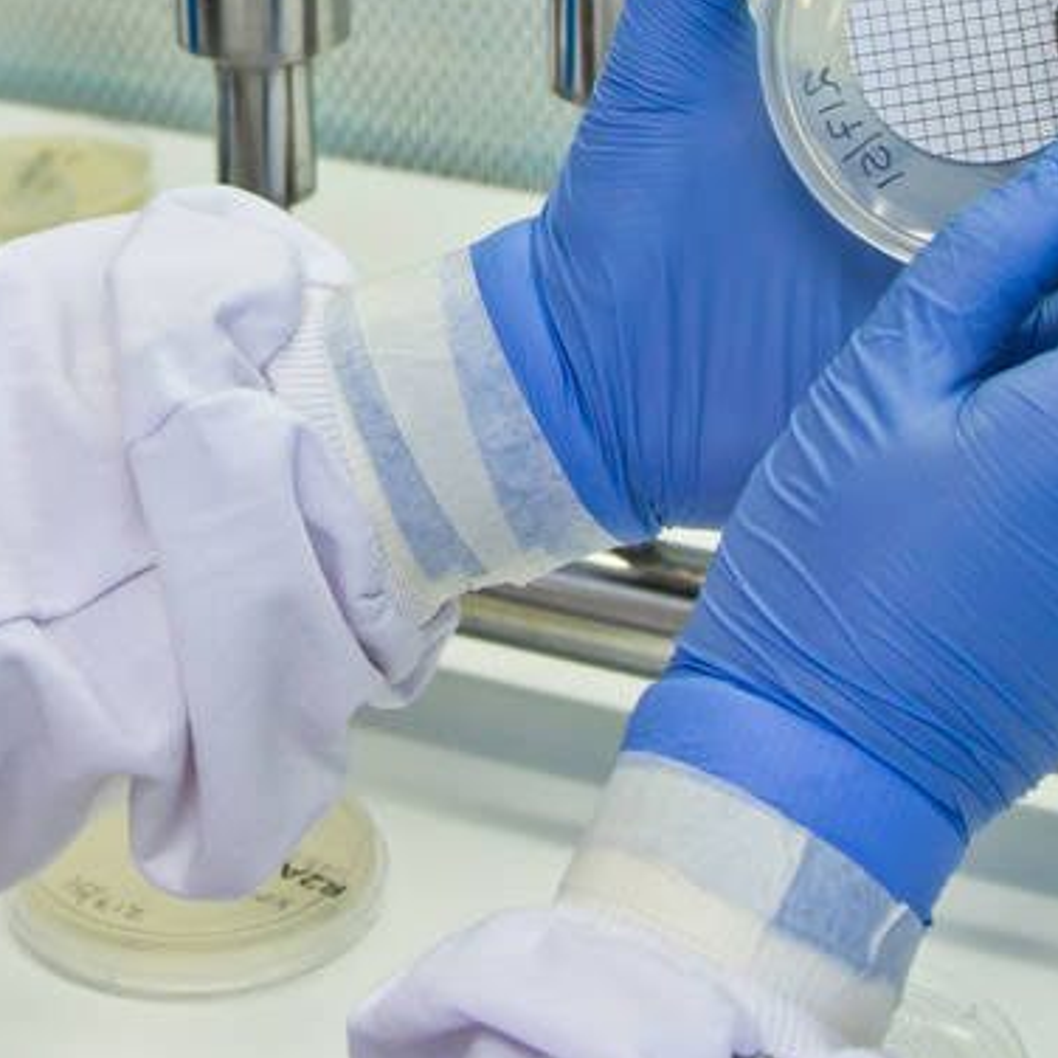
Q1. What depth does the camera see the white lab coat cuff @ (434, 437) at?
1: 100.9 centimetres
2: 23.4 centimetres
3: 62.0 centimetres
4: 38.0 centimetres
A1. 1

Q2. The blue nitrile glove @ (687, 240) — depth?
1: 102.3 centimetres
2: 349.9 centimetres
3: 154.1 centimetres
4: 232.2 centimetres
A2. 1

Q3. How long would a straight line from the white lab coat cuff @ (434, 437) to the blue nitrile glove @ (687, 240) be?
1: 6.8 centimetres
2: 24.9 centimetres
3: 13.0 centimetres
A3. 1

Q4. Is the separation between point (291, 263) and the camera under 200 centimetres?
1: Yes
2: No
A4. 1

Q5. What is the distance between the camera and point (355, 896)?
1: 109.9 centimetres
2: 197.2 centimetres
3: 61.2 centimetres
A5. 1

